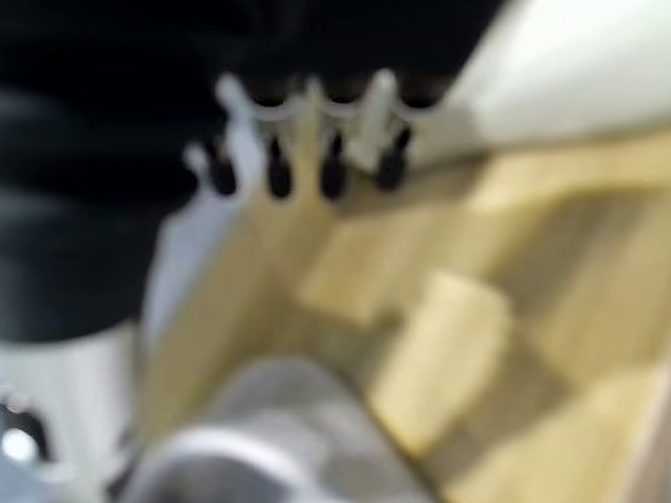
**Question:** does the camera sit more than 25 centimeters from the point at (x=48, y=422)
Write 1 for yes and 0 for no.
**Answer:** 0

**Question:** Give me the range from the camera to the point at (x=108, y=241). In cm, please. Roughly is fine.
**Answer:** ~6 centimeters.

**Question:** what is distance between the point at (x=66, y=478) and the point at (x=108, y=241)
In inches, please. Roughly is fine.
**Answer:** ~4 inches.

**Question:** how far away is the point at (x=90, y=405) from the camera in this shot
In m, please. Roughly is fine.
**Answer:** ~0.10 meters.

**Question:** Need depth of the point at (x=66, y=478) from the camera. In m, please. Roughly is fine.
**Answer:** ~0.11 meters.

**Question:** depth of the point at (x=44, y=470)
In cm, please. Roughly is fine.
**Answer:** ~11 centimeters.

